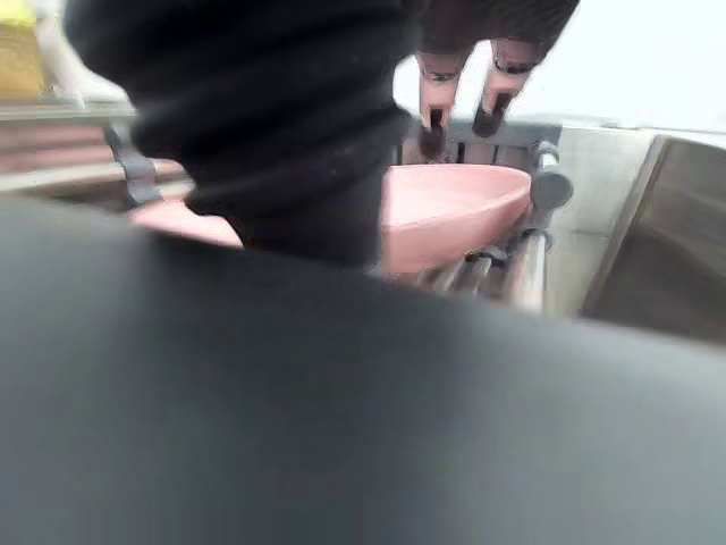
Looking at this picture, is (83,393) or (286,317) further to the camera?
(286,317)

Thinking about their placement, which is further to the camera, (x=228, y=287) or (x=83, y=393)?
(x=228, y=287)

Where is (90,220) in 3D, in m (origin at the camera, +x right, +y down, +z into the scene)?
(-0.061, -0.015, 0.079)

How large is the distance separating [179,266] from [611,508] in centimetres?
7.1

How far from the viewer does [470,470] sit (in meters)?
0.037

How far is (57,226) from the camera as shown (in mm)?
77

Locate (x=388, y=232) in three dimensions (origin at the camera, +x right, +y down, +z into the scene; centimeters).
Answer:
(0.9, -1.4, 8.7)

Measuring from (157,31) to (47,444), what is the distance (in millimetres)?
61

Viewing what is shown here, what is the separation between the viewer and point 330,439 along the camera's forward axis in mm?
34

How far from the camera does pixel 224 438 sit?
0.128 feet

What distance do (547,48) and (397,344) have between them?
12.6 centimetres

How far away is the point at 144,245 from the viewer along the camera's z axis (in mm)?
66

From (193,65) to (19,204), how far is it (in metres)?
0.085

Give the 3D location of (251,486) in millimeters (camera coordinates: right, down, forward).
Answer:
(-11, 21, 37)

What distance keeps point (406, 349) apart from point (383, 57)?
0.045 m

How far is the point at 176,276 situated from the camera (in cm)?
6.3

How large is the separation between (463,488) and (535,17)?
11.6 cm

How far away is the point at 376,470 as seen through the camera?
0.035 metres

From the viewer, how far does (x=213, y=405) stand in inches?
1.66

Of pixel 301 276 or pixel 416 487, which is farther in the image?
pixel 301 276

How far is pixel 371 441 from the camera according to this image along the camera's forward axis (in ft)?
0.119
